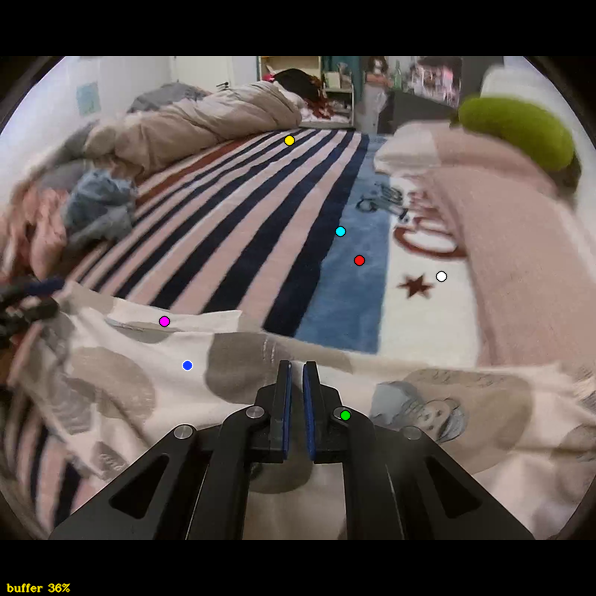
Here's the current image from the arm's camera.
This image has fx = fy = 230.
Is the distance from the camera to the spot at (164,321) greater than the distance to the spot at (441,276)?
No

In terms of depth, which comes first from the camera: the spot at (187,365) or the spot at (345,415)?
The spot at (345,415)

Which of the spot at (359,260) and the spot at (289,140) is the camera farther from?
The spot at (289,140)

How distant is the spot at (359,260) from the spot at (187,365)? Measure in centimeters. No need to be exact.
19 centimetres

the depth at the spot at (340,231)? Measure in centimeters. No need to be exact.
27 centimetres

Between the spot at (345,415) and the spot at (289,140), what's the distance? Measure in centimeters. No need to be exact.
84 centimetres

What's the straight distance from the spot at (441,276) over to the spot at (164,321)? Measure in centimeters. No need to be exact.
28 centimetres

